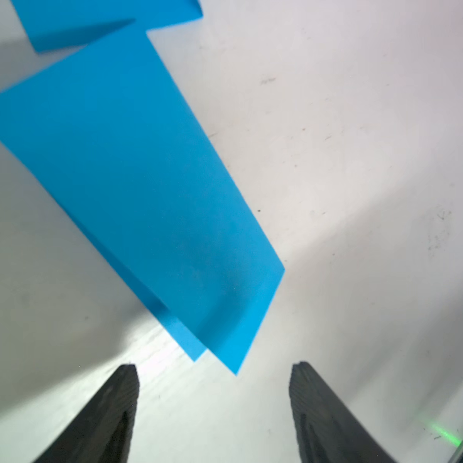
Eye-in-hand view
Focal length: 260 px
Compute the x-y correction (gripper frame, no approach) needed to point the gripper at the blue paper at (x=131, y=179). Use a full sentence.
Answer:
The lateral and vertical move bringing the gripper in line with the blue paper at (x=131, y=179) is 31 millimeters to the left and 60 millimeters up.
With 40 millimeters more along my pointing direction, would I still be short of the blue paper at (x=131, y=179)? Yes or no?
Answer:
no
